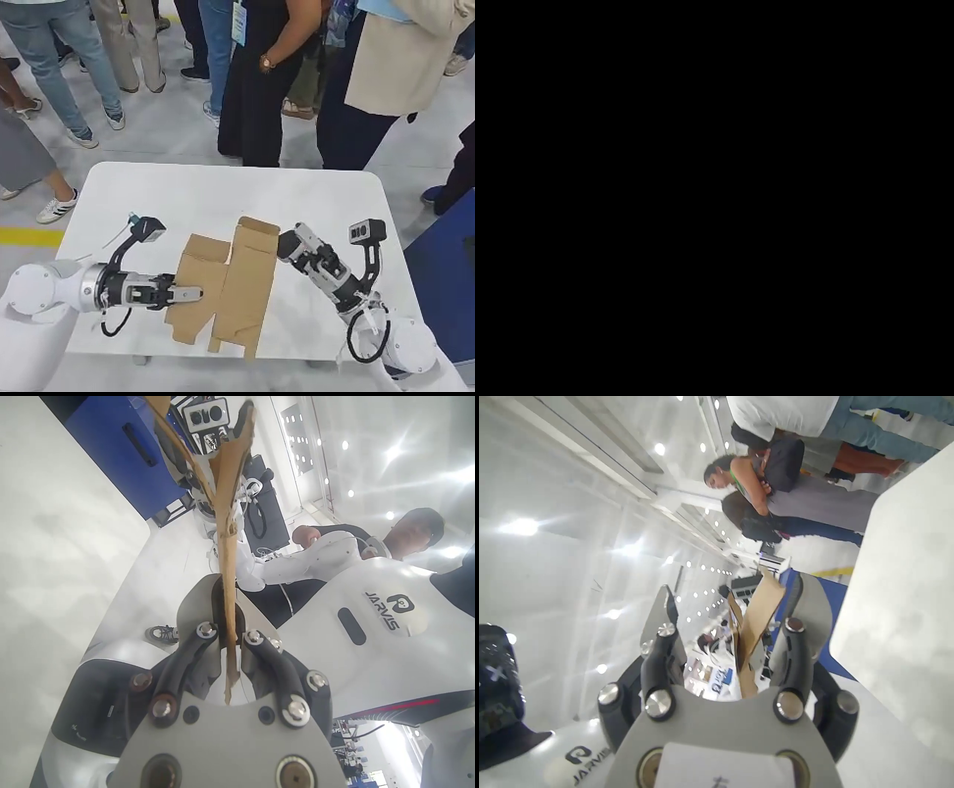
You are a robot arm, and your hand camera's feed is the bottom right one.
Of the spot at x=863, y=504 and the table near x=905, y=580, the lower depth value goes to the table near x=905, y=580.
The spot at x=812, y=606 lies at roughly 0.09 metres from the camera.
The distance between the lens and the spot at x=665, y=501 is 4.35 metres.
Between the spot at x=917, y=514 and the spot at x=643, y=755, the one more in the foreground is the spot at x=643, y=755.
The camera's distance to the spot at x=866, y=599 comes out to 0.53 metres.
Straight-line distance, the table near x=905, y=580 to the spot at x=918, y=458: 1.28 metres.
